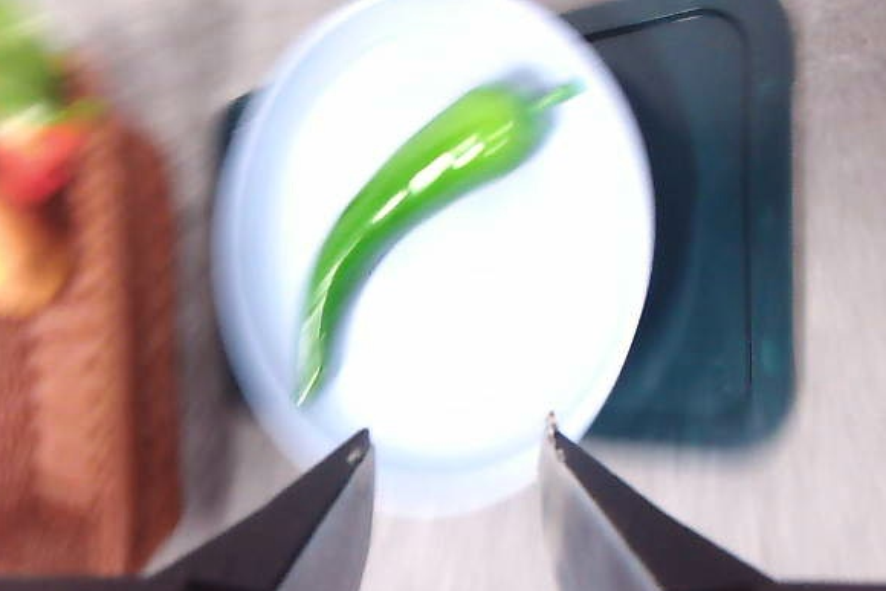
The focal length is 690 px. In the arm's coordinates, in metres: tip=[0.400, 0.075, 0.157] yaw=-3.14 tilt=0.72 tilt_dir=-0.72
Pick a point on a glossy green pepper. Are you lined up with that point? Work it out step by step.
Glossy green pepper: pixel (495, 125)
Going straight down, the gripper lands at: (678, 428)
Offset right in the picture ≈ -0.049 m
Offset up in the picture ≈ 0.104 m
Picture right, in the arm's axes = (cos(yaw), sin(yaw)) = (cos(-3.14), sin(-3.14)) = (-1.000, -0.002)
Picture up, in the arm's axes = (-sin(yaw), cos(yaw)) = (0.002, -1.000)
Move = offset right × picture right + offset up × picture up = -0.049 × (-1.000, -0.002) + 0.104 × (0.002, -1.000) = (0.049, -0.104) m
Goal = tip + move = (0.400, 0.075) + (0.049, -0.104) = (0.449, -0.029) m
Length of the move = √(0.049² + (-0.104)²) = 0.115 m
Lined up (within 0.02 m)? 0.115 ≥ 0.02, so no
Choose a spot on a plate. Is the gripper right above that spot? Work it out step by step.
Plate: pixel (495, 319)
Going straight down, the gripper lands at: (678, 428)
Offset right in the picture ≈ -0.069 m
Offset up in the picture ≈ 0.040 m
Picture right, in the arm's axes = (cos(yaw), sin(yaw)) = (cos(-3.14), sin(-3.14)) = (-1.000, -0.002)
Picture up, in the arm's axes = (-sin(yaw), cos(yaw)) = (0.002, -1.000)
Move = offset right × picture right + offset up × picture up = -0.069 × (-1.000, -0.002) + 0.040 × (0.002, -1.000) = (0.069, -0.040) m
Goal = tip + move = (0.400, 0.075) + (0.069, -0.040) = (0.469, 0.035) m
Length of the move = √(0.069² + (-0.040)²) = 0.080 m
Lined up (within 0.02 m)? 0.080 ≥ 0.02, so no
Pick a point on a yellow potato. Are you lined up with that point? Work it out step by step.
Yellow potato: pixel (12, 255)
Going straight down, the gripper lands at: (678, 428)
Offset right in the picture ≈ -0.349 m
Offset up in the picture ≈ 0.080 m
Picture right, in the arm's axes = (cos(yaw), sin(yaw)) = (cos(-3.14), sin(-3.14)) = (-1.000, -0.002)
Picture up, in the arm's axes = (-sin(yaw), cos(yaw)) = (0.002, -1.000)
Move = offset right × picture right + offset up × picture up = -0.349 × (-1.000, -0.002) + 0.080 × (0.002, -1.000) = (0.349, -0.079) m
Goal = tip + move = (0.400, 0.075) + (0.349, -0.079) = (0.749, -0.004) m
Length of the move = √(0.349² + (-0.079)²) = 0.358 m
Lined up (within 0.02 m)? 0.358 ≥ 0.02, so no
